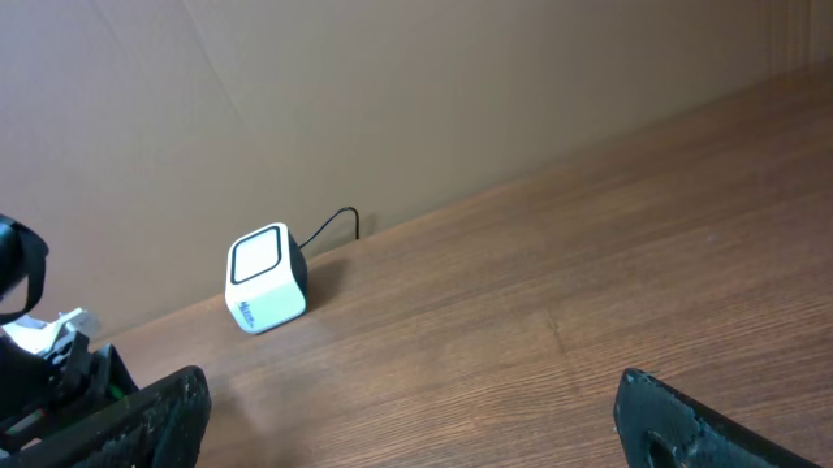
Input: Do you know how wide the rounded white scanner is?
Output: Looks like 10.2 cm.
